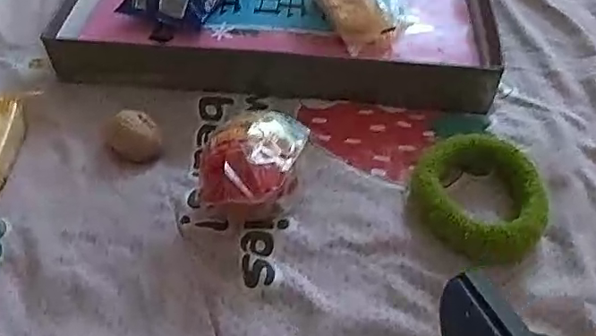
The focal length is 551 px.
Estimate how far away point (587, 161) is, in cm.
27.5
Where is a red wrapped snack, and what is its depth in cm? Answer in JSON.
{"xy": [250, 166], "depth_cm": 24.8}
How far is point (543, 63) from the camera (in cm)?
34.3
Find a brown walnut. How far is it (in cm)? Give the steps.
Pixel: (133, 135)
Edge pixels: (104, 137), (162, 137)
Span in the image = 162 - 104 = 58 px
Actual span ≈ 3.5 cm
Distance = focal length × actual span / span in the image = 551 × 3.5 / 58 = 33.2 cm
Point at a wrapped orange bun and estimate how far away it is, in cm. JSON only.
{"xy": [352, 3], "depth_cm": 36.1}
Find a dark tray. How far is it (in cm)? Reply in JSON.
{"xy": [267, 81], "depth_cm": 34.9}
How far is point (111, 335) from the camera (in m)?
0.24
